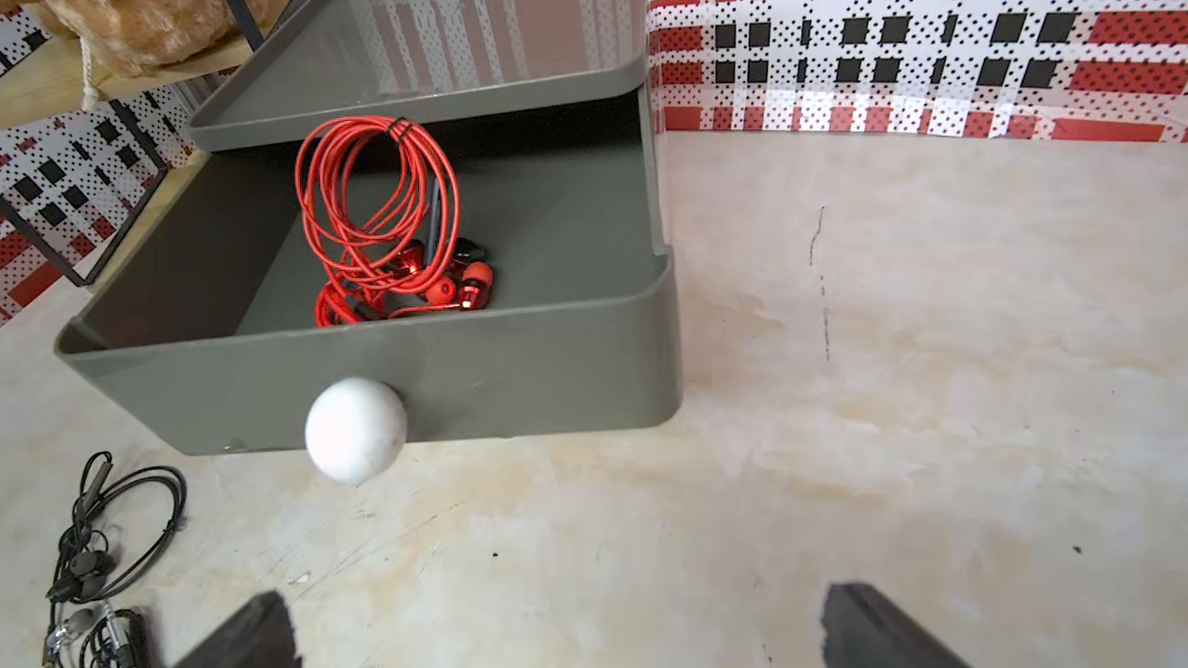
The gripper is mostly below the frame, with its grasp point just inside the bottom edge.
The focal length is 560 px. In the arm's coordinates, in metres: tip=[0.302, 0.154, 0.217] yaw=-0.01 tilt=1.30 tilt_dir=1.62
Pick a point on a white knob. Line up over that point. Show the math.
White knob: pixel (356, 432)
Going straight down, the gripper lands: below the image
Error right in the image ≈ -0.063 m
Error up in the image ≈ 0.059 m
Image right, in the arm's axes = (cos(yaw), sin(yaw)) = (cos(-0.01), sin(-0.01)) = (1.000, -0.010)
Image up, in the arm's axes = (-sin(yaw), cos(yaw)) = (0.010, 1.000)
Move = error right · image right + error up · image up = -0.063 · (1.000, -0.010) + 0.059 · (0.010, 1.000) = (-0.062, 0.060) m
Target = tip + move = (0.302, 0.154) + (-0.062, 0.060) = (0.240, 0.214) m
Length of the move = √((-0.062)² + 0.060²) = 0.086 m
Lined up already (within 0.02 m)? 0.086 ≥ 0.02, so no
